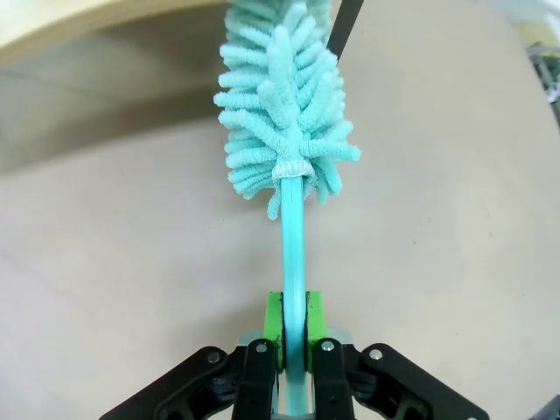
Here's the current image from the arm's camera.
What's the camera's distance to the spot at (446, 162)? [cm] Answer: The spot at (446, 162) sits about 27.5 centimeters away.
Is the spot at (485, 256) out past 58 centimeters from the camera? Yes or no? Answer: no
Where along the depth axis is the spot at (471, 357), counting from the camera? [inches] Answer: It's roughly 9.8 inches from the lens.
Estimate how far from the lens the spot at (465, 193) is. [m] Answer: 0.272 meters, roughly.
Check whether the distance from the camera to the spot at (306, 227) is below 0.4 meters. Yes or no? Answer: yes
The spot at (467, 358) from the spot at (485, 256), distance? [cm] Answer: 10.2 centimeters or so.
